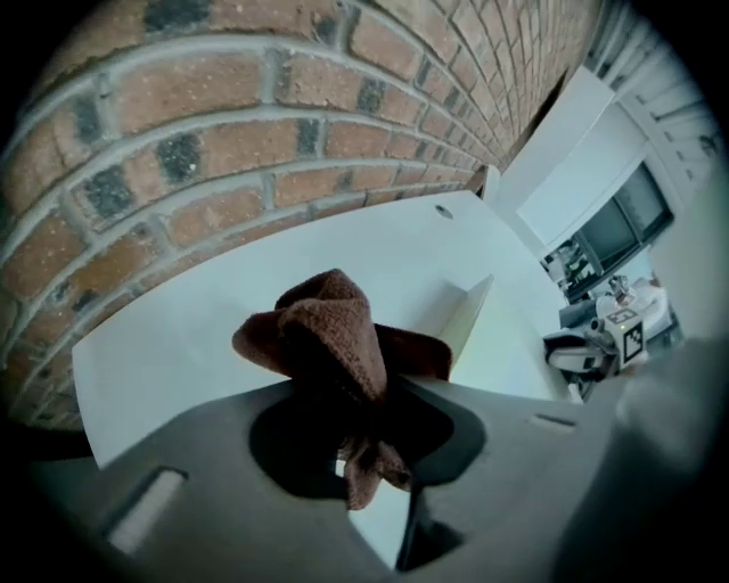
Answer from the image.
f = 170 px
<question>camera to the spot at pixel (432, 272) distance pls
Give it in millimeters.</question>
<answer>Around 268 mm.</answer>
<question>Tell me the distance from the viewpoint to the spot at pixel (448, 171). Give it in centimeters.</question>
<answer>I'd say 44.7 cm.</answer>
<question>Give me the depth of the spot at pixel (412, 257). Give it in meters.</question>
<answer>About 0.270 m.</answer>
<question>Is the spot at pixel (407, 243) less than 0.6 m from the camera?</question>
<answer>yes</answer>
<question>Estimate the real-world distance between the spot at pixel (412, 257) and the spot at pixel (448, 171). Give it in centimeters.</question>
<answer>Somewhere around 40.9 cm.</answer>
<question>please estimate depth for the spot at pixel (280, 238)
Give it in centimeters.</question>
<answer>The depth is 20.7 cm.</answer>
